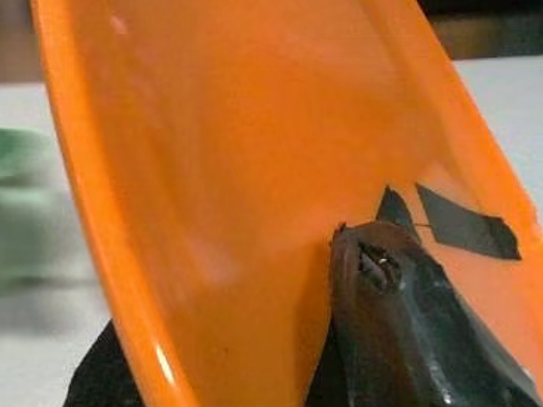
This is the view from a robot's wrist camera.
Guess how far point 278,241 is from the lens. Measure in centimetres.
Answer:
9.9 cm.
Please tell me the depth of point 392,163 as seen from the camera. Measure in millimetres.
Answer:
149 mm.
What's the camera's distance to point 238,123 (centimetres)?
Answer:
10.5 cm.
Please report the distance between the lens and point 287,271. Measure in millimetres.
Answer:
96 mm.
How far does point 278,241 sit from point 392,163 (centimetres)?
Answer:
6.0 cm.
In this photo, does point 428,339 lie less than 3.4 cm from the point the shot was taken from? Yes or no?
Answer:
No.
